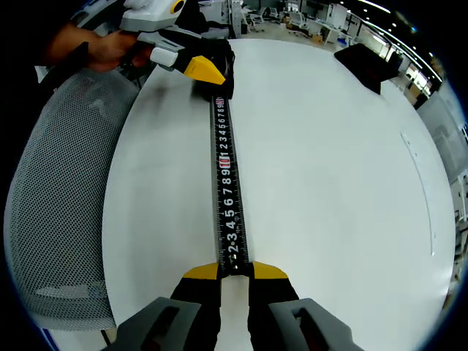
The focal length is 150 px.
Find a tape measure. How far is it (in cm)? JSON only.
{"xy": [232, 254], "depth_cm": 10.8}
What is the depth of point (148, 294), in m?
0.11
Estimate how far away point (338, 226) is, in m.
0.13
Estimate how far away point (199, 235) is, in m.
0.14
